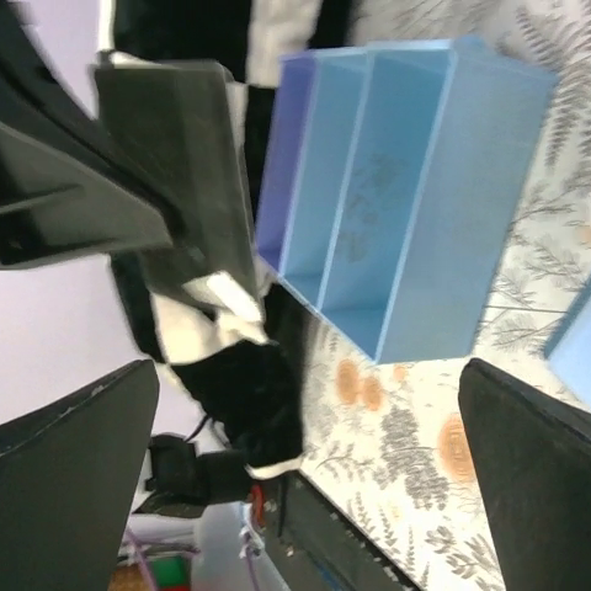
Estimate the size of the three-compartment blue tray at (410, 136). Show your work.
True size ≈ 16.9 cm
Opposite edges: (340, 330), (429, 40)
Apparent size = √((429 − 340)² + (330 − 40)²) = 303 px
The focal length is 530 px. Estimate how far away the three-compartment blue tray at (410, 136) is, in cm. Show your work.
Distance from the camera = focal length × true size / apparent size = 530 × 16.9 / 303 = 29.6 cm
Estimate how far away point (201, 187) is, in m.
0.172
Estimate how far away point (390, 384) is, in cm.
40.9
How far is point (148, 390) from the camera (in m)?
0.140
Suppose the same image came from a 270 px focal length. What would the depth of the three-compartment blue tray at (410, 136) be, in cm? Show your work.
Distance from the camera = focal length × true size / apparent size = 270 × 16.9 / 303 = 15.1 cm
